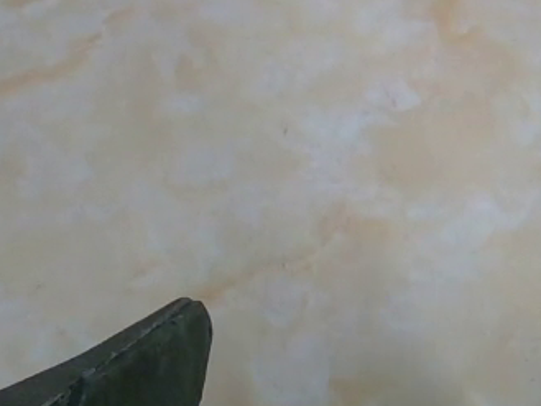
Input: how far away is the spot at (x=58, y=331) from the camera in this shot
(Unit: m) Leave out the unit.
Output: 0.244
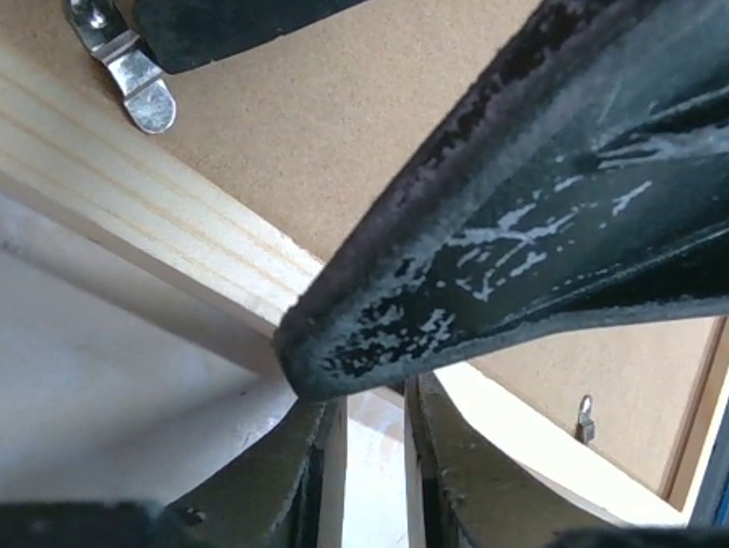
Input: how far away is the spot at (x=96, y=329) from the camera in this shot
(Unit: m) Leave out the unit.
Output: 0.118
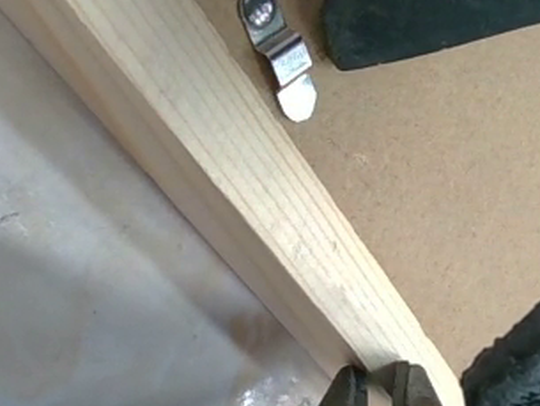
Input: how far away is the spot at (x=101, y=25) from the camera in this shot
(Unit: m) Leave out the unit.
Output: 0.101
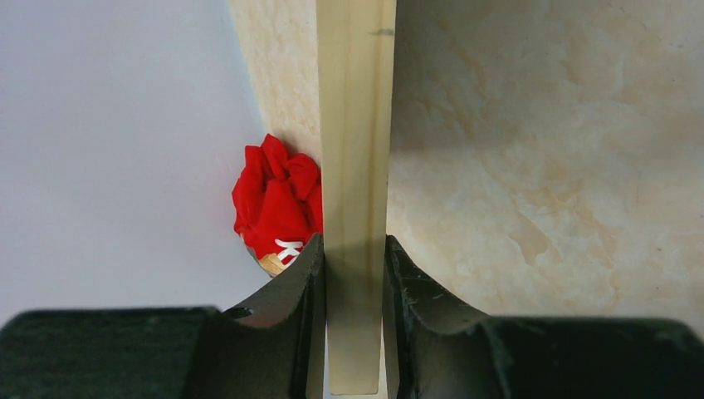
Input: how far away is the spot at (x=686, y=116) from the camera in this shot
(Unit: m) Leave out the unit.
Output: 0.187
